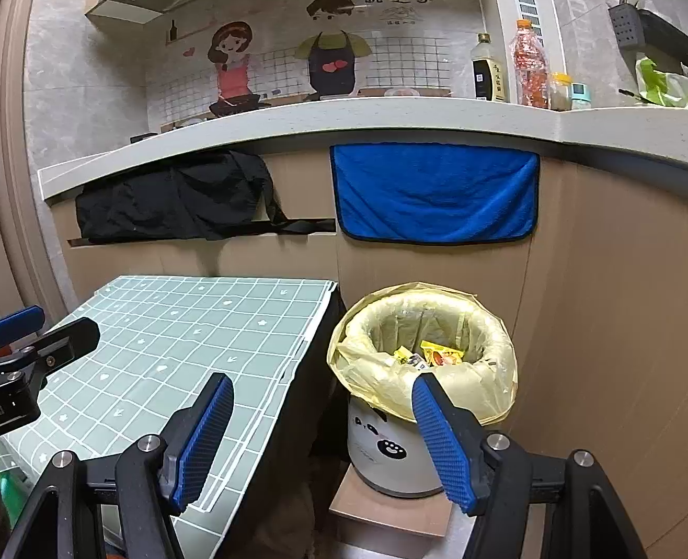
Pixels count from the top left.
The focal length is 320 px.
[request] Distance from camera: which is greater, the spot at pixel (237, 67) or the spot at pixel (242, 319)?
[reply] The spot at pixel (237, 67) is deeper.
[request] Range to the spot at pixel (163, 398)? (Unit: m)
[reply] Estimated at 0.342 m.
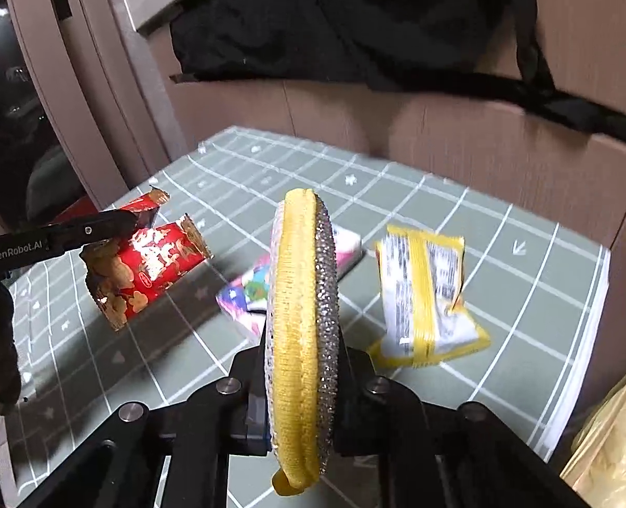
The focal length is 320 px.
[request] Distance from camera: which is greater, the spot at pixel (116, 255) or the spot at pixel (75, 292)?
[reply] The spot at pixel (75, 292) is deeper.
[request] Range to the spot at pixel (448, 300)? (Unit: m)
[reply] Estimated at 0.201 m.
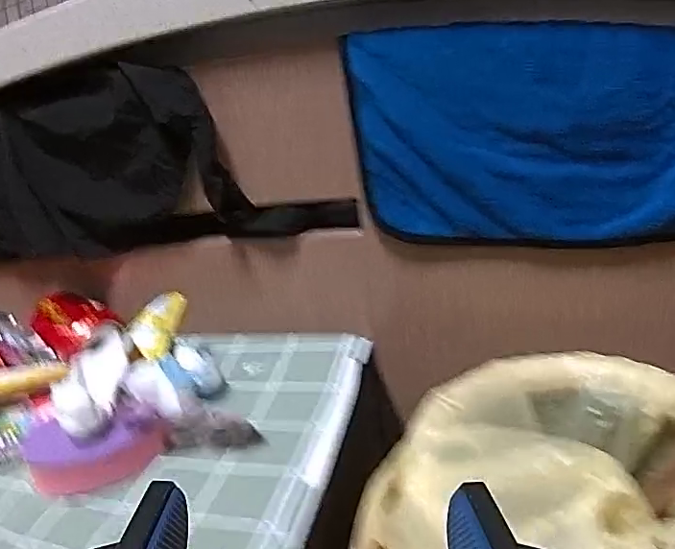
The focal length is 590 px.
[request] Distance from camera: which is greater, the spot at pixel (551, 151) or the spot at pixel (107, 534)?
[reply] The spot at pixel (551, 151) is deeper.
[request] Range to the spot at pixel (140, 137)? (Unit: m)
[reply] Estimated at 0.484 m.
